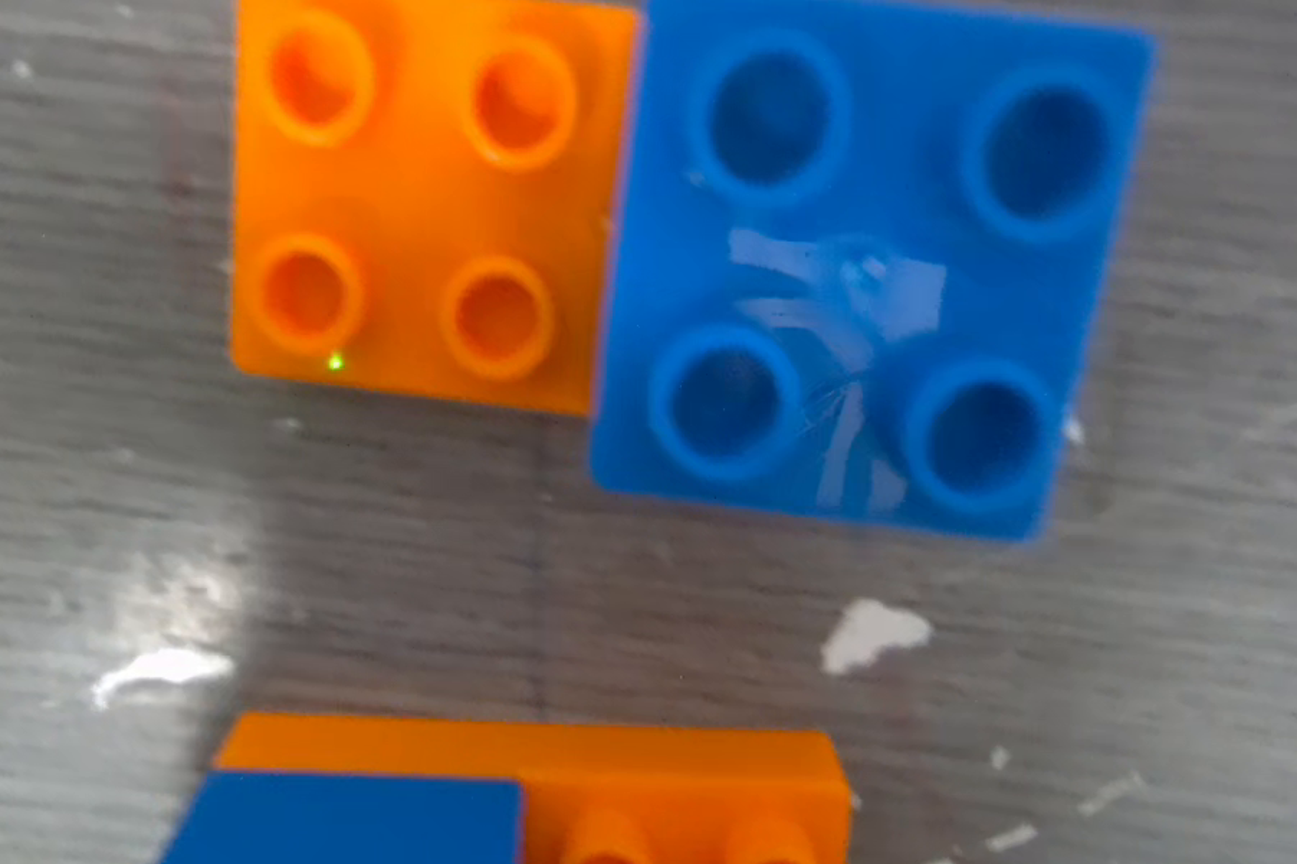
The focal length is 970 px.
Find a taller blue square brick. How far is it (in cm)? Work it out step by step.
Pixel: (873, 183)
Opposite edges: (615, 227), (1101, 289)
Size in pixels = √((1101 - 615)² + (289 - 227)²) = 490 px
Physical size ≈ 3.0 cm
Distance from the camera = focal length × physical size / size in pixels = 970 × 3.0 / 490 = 5.9 cm
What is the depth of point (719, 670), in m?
0.100
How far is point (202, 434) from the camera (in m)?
0.096
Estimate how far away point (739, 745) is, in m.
0.098
